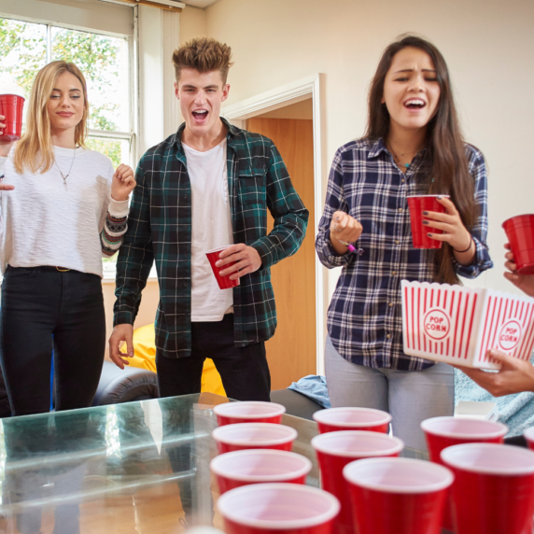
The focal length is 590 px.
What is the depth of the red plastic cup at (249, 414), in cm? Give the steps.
Edges: (214, 413), (285, 410)
Actual span ~ 6.2 cm
Span in the image = sqrt((285 - 214)**2 + (413 - 410)**2) = 71 px
Depth = focal length * actual span / span in the image = 590 * 6.2 / 71 = 51.5 cm
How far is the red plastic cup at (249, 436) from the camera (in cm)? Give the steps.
Edges: (213, 438), (297, 434)
Actual span ~ 6.3 cm
Span in the image = sqrt((297 - 213)**2 + (438 - 434)**2) = 84 px
Depth = focal length * actual span / span in the image = 590 * 6.3 / 84 = 44.2 cm
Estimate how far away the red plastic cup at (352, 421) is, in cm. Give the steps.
Edges: (313, 419), (391, 419)
Actual span ~ 6.1 cm
Span in the image = 391 - 313 = 78 px
Depth = focal length * actual span / span in the image = 590 * 6.1 / 78 = 46.1 cm
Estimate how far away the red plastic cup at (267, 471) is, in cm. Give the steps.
Edges: (212, 472), (309, 459)
Actual span ~ 6.2 cm
Span in the image = sqrt((309 - 212)**2 + (472 - 459)**2) = 98 px
Depth = focal length * actual span / span in the image = 590 * 6.2 / 98 = 37.3 cm
